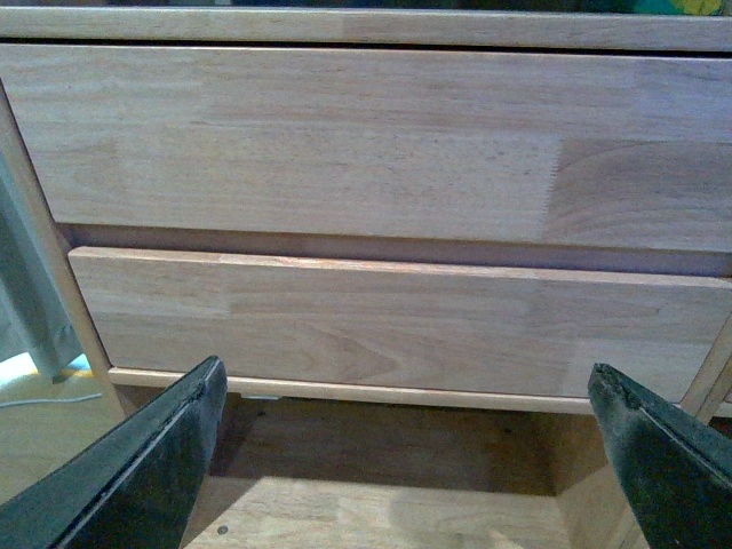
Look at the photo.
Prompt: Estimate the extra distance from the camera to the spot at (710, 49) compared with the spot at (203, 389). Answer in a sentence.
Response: The gap is 18.3 cm.

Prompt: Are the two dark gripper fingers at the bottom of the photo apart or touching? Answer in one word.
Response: Apart

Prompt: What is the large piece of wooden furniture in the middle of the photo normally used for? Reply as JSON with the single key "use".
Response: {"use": "storing things"}

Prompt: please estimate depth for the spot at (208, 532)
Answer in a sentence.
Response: The spot at (208, 532) sits about 64.8 cm away.

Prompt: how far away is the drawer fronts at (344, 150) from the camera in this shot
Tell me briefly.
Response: About 31.7 cm.

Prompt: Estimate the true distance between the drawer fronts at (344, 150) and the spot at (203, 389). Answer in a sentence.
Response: My estimate is 25.5 cm.

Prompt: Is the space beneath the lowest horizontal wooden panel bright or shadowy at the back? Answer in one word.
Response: Shadowy

